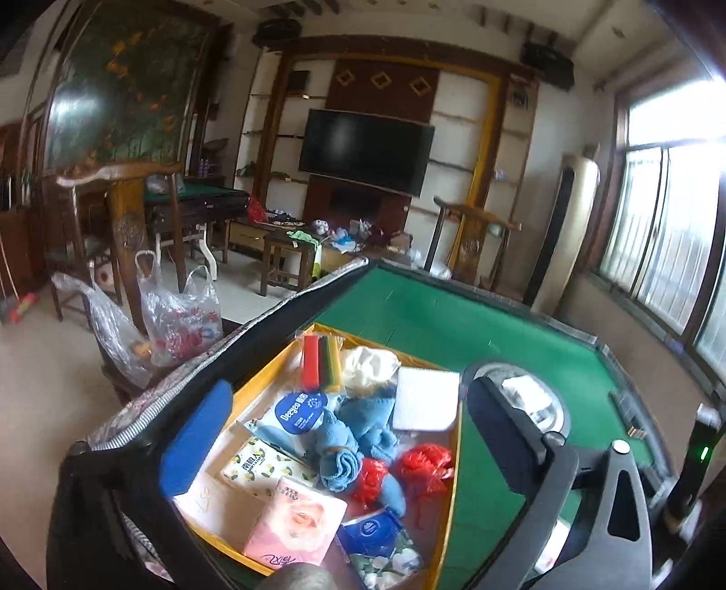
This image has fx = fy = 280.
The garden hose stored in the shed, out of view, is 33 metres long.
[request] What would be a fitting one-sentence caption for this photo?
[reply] A robot's gripper reaches over assorted packets and cloths on a green-topped table in a bright living room.
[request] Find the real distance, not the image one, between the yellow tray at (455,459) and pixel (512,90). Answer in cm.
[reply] 286.4
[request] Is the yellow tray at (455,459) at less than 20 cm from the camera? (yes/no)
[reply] No.
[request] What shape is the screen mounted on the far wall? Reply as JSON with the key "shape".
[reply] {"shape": "rectangle"}
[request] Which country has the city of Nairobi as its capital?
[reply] Nairobi is the capital of Kenya.
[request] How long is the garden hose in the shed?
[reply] 33 metres
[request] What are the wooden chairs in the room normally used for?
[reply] Sitting on
